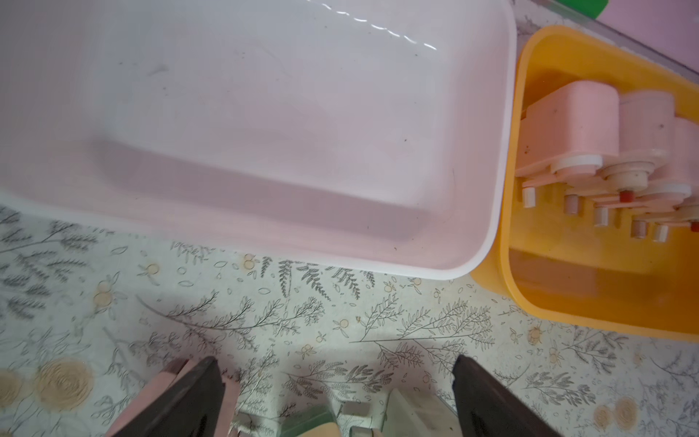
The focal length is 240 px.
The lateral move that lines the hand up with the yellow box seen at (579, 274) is 12 in right.
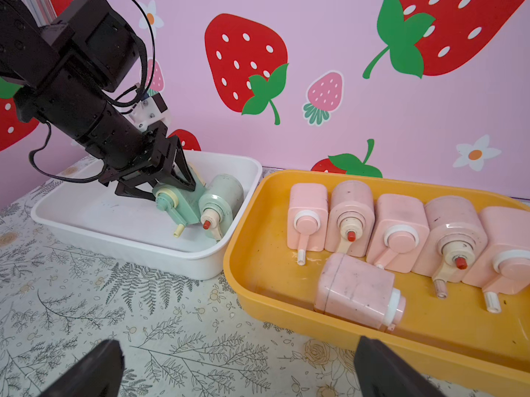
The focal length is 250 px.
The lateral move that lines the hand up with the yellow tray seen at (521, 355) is 11 in right.
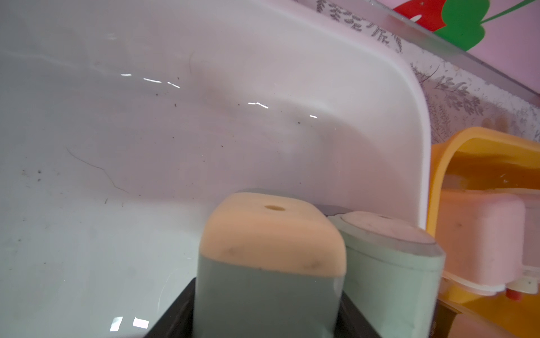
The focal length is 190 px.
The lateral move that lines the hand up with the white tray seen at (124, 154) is 4 in left.
